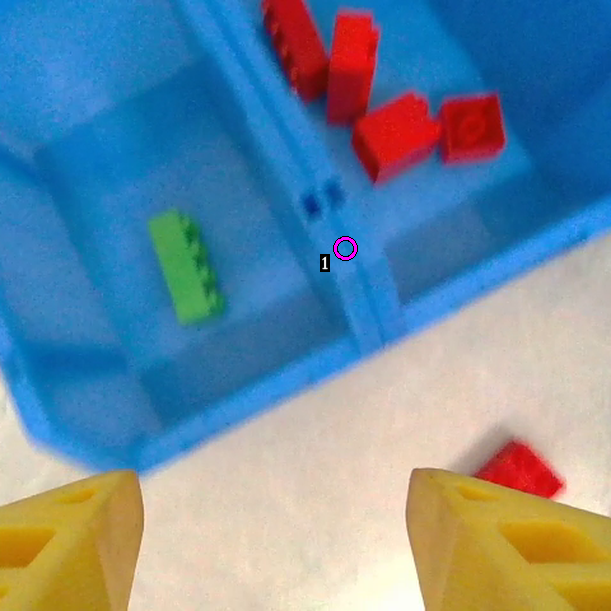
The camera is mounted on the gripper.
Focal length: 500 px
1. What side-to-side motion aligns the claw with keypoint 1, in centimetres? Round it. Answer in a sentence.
Centering the tool tip on keypoint 1 calls for a sideways translation of 3 centimeters right.
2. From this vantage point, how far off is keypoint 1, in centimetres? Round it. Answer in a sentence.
In this image, the depth of keypoint 1 is roughly 20 centimeters.
